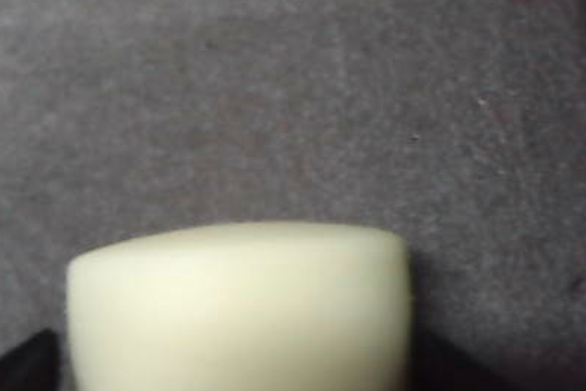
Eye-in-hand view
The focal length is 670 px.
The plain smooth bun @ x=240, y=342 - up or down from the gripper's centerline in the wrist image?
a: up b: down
a
